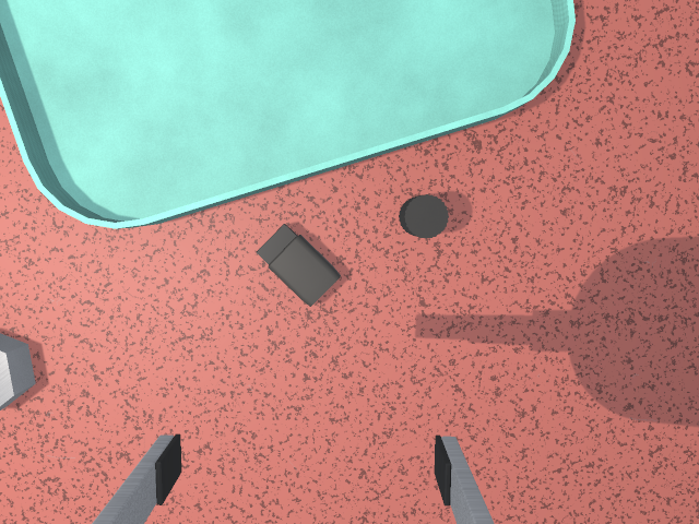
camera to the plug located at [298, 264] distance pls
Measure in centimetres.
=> 28.9 cm
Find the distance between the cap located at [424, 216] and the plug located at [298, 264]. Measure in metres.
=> 0.069 m
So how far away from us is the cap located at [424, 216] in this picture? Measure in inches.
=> 10.6 in
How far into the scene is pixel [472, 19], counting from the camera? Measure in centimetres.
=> 29.0 cm
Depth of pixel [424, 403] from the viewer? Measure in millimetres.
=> 310 mm
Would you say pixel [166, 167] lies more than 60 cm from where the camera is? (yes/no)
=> no
